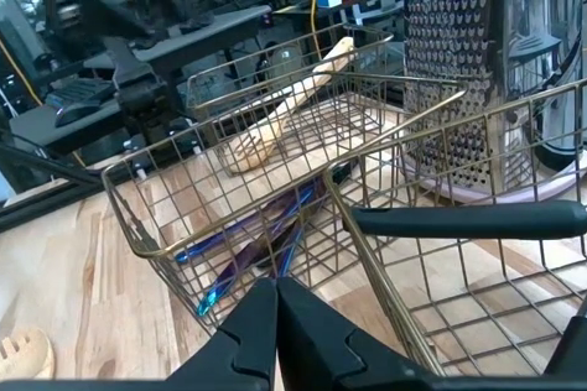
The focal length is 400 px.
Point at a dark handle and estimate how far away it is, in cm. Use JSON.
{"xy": [549, 220], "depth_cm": 19.4}
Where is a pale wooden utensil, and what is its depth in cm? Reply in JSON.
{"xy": [24, 358], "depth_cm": 38.6}
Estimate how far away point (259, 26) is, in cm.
116.6
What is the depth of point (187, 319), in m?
0.370
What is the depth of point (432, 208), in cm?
22.4
